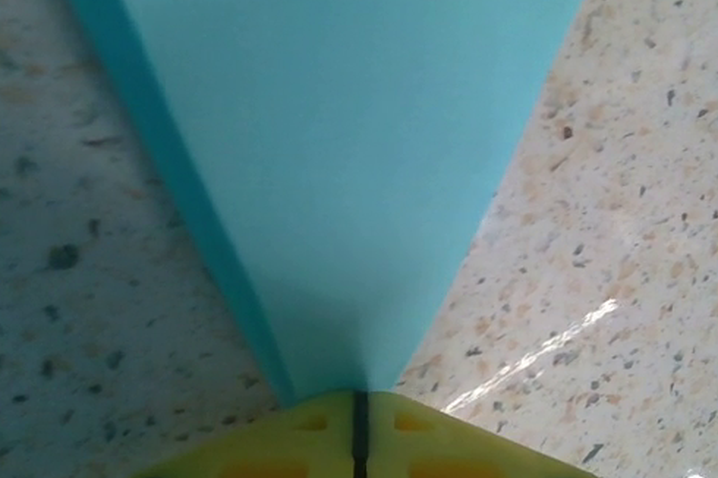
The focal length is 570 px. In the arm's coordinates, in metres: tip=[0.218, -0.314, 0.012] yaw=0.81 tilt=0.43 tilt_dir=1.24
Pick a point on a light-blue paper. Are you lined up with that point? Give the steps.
Light-blue paper: at (328, 37)
Going straight down, the gripper lands at: (355, 412)
Gap right in the picture ≈ -0.003 m
Gap up in the picture ≈ 0.060 m
Picture right, in the arm's axes = (cos(yaw), sin(yaw)) = (cos(0.81), sin(0.81)) = (0.689, 0.724)
Picture up, in the arm's axes = (-sin(yaw), cos(yaw)) = (-0.724, 0.689)
Move = gap right * picture right + gap up * picture up = -0.003 * (0.689, 0.724) + 0.060 * (-0.724, 0.689) = (-0.046, 0.039) m
New position = tip + move = (0.218, -0.314) + (-0.046, 0.039) = (0.172, -0.275) m
Length of the move = sqrt((-0.046)^2 + 0.039^2) = 0.060 m
Lined up (within 0.02 m)? 0.060 >= 0.02, so no
